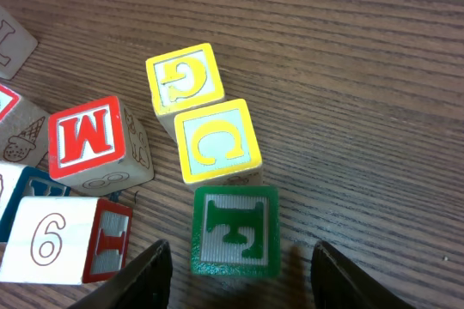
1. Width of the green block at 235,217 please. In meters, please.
0.029 m.
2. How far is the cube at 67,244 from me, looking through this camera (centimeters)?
9.6 cm.
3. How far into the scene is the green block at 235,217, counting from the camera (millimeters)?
95 mm.
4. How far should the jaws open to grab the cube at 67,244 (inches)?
1.1 in.
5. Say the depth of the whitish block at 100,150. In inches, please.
4.2 in.
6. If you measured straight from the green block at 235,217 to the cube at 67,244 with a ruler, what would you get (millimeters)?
59 mm.
